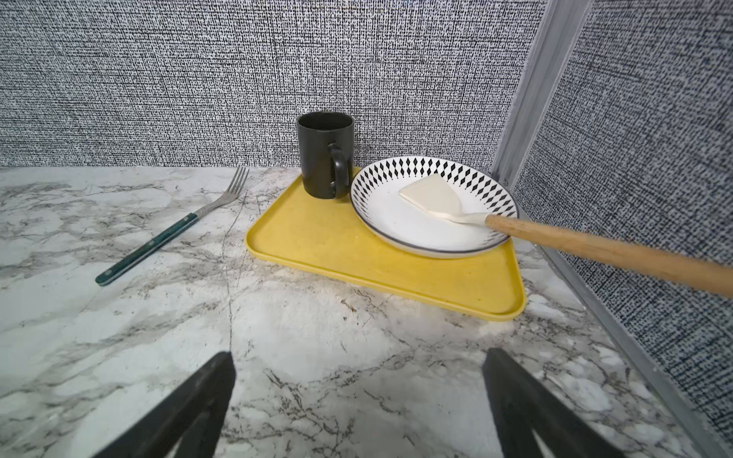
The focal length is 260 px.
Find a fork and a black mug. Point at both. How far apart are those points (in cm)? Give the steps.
Fork: at (166, 234), depth ~ 31.5 cm
Black mug: at (325, 152), depth ~ 33.9 cm
Offset in the image plane ~ 21.5 cm
Depth offset = 33.9 - 31.5 = 2.4 cm
Distance = sqrt(offset in the image plane**2 + depth offset**2) = sqrt(21.5**2 + 2.4**2) = 21.6 cm
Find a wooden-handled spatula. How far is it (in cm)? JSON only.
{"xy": [594, 250], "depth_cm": 19.6}
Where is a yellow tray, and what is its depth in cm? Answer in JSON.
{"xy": [341, 245], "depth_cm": 31.2}
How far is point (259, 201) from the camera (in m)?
0.39
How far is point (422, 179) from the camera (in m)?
0.41
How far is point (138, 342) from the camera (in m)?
0.22
